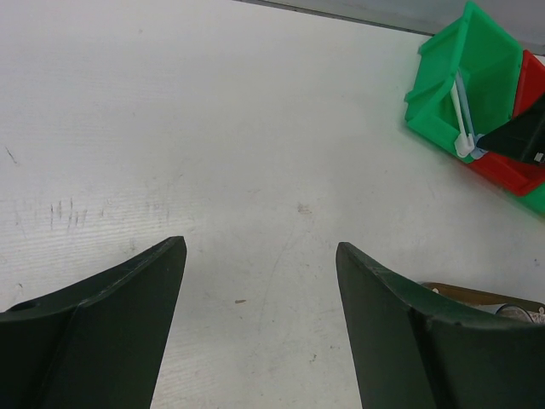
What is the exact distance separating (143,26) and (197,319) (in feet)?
1.038

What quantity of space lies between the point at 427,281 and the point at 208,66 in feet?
1.317

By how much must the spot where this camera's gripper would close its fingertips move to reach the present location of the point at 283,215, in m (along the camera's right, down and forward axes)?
(0.021, -0.009, 0.245)

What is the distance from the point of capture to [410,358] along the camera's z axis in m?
0.071

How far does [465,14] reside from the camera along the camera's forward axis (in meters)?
0.441

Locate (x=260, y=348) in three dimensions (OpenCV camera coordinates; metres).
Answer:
(-0.012, 0.153, 0.365)

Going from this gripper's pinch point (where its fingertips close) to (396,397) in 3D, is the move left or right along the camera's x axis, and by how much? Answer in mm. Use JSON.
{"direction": "right", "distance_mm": 35}

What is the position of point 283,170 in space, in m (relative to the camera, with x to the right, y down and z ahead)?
(0.016, -0.045, 0.401)

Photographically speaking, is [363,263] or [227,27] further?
[227,27]

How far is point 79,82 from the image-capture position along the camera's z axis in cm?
32.6

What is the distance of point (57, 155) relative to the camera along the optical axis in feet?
1.023

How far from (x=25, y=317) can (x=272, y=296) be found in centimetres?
33.0

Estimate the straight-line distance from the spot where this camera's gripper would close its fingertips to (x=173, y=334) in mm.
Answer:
232

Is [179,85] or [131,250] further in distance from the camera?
[179,85]

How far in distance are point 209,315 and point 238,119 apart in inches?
8.62

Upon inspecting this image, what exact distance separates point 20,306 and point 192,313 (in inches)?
11.12

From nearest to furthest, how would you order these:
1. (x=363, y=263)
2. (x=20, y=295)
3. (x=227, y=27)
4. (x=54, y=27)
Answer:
(x=363, y=263)
(x=20, y=295)
(x=54, y=27)
(x=227, y=27)

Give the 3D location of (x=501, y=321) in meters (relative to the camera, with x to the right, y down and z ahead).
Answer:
(0.046, 0.023, 0.066)

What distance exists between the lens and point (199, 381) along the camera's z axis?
0.337 m

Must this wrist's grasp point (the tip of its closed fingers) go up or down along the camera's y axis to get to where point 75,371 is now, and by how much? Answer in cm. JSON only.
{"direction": "down", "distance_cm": 1.7}

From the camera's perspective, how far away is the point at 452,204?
0.503 m

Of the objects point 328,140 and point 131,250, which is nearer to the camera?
point 131,250

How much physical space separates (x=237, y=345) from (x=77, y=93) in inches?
11.92

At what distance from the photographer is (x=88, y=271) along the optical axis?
31.1 cm

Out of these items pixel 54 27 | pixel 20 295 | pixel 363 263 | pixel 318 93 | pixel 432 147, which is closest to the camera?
pixel 363 263

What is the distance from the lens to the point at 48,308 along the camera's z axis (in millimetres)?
72

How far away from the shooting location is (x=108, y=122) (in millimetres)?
333
